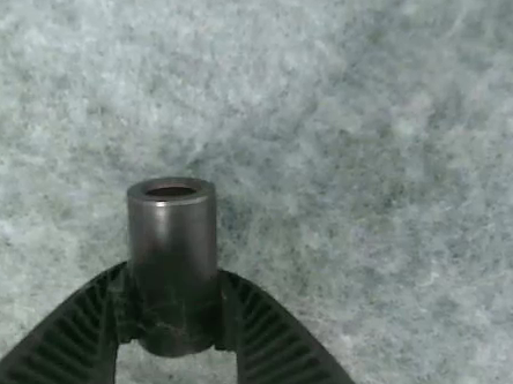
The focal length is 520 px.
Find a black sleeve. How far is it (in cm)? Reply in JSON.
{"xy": [172, 254], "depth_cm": 10.4}
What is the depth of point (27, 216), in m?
0.123
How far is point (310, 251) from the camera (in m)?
0.129
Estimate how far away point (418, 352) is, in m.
0.136
